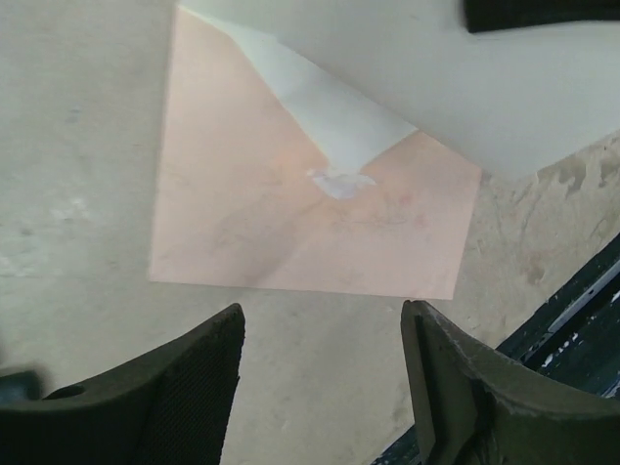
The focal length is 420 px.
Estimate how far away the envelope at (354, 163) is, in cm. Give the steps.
Actual span ~ 16.1 cm
Endpoints: (162, 144), (481, 176)
Span in pixels = sqrt((481 - 162)**2 + (176 - 144)**2) = 321 px
Distance = focal length * actual span / span in pixels = 420 * 16.1 / 321 = 21.1 cm
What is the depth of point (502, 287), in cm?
25.8
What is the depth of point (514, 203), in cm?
24.7
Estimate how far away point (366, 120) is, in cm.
20.1
